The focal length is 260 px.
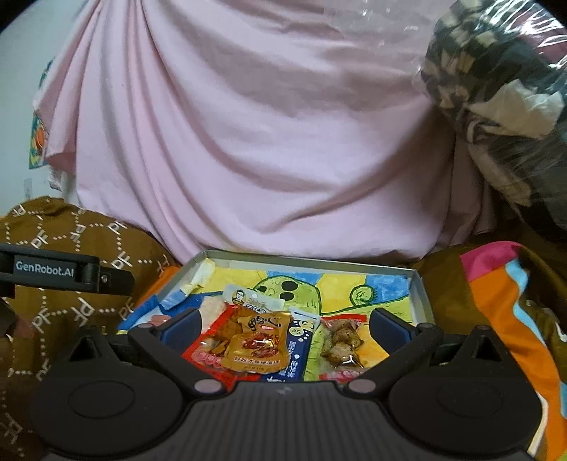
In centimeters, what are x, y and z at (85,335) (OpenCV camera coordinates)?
(-6.7, 3.0, 6.6)

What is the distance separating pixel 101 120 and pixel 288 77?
373mm

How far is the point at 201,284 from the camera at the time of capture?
0.40 m

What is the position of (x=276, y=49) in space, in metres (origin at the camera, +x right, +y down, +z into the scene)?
(-0.016, -0.346, 0.369)

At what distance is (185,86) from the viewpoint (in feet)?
1.27

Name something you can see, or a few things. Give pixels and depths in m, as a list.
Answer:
- small portrait (253,301): 0.333 m
- narrow blue-and-white sachet (296,350): 0.245 m

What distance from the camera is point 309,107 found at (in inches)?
15.91

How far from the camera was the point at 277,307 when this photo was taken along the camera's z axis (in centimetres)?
33.6

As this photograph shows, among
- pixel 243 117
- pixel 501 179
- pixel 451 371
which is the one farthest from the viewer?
pixel 243 117

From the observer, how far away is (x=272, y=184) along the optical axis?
41.2 centimetres

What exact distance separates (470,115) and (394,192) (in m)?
0.20

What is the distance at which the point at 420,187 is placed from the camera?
418mm

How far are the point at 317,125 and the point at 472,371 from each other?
17.01 inches

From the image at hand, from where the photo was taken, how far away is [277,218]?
1.350ft

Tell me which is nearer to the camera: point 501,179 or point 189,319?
point 189,319

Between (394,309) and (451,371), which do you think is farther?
(394,309)

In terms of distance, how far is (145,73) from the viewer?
38.0 cm

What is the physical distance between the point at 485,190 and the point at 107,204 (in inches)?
27.82
